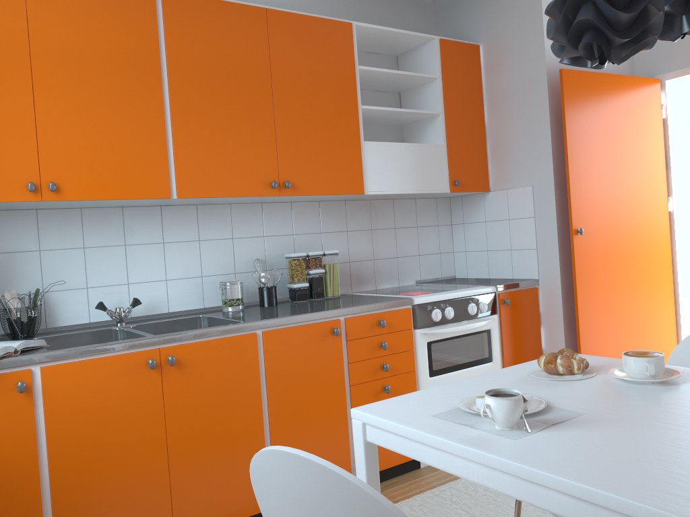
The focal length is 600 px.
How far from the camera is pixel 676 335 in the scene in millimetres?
3709

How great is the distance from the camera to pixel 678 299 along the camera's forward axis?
12.2 feet

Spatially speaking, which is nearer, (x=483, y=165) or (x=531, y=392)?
(x=531, y=392)

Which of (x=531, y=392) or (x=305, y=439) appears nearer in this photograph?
(x=531, y=392)

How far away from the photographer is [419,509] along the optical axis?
2543 millimetres

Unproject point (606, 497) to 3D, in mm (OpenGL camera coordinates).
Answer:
(413, -363, -882)

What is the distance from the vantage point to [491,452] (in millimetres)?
1078

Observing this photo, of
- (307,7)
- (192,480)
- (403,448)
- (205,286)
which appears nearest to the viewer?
(403,448)

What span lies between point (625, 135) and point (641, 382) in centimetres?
249

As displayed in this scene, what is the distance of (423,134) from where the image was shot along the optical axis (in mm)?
3690

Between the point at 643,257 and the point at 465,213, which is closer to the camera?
the point at 643,257

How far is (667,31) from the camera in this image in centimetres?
114

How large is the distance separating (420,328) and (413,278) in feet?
2.96

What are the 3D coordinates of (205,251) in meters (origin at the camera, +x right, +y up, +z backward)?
(-0.63, 0.00, -3.09)

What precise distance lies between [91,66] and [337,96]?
4.02ft

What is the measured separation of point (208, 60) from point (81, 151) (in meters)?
0.73

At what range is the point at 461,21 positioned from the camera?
3.87m

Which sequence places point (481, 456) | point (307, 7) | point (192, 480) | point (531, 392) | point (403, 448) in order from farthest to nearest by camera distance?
point (307, 7) > point (192, 480) > point (531, 392) > point (403, 448) > point (481, 456)

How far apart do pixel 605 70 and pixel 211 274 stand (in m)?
2.70

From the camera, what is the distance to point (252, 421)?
8.10 feet

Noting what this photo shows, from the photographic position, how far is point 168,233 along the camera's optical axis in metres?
2.98

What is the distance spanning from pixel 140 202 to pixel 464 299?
5.60 feet

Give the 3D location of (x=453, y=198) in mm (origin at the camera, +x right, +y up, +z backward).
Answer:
(854, 357, -4024)
